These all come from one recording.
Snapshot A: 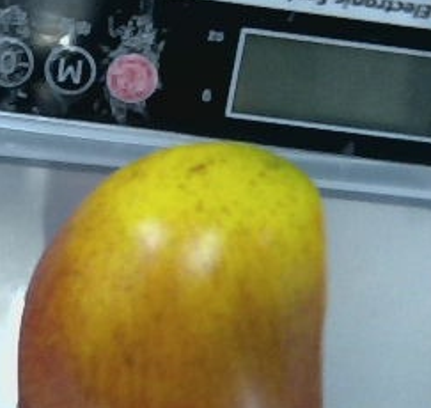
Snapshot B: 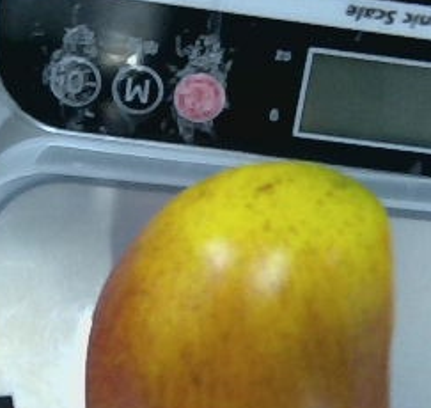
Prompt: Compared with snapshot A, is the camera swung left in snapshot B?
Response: yes

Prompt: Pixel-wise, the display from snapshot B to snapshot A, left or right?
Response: left

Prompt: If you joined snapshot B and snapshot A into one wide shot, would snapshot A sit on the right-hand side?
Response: yes

